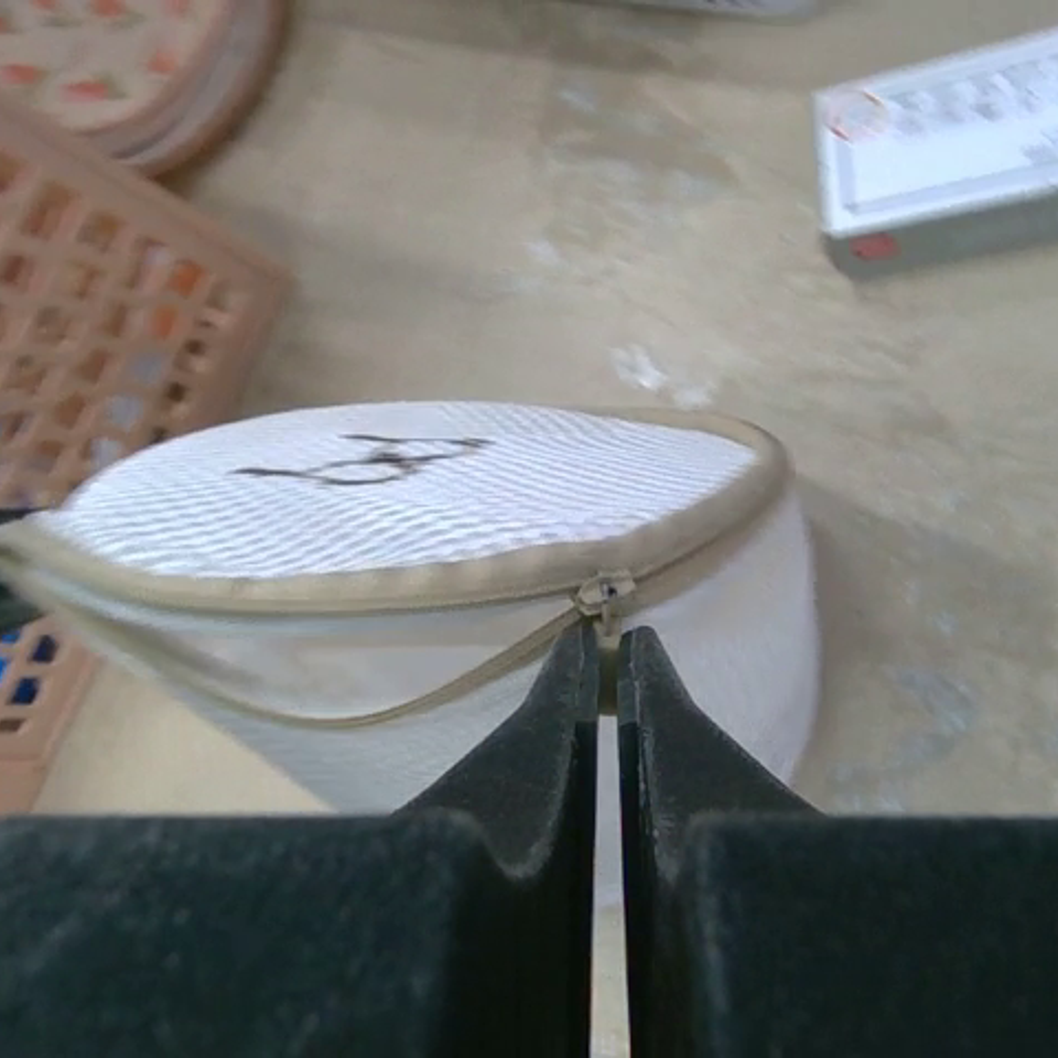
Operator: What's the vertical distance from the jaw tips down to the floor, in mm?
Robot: about 180 mm
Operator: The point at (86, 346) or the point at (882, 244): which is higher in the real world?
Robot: the point at (86, 346)
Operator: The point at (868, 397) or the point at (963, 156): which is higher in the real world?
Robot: the point at (963, 156)
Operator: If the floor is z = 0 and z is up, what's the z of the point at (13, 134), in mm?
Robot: about 133 mm
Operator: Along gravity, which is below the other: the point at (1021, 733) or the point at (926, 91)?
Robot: the point at (1021, 733)
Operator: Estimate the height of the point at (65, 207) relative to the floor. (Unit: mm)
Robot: about 106 mm
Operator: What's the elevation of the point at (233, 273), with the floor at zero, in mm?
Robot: about 30 mm
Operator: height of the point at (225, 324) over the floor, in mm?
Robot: about 22 mm
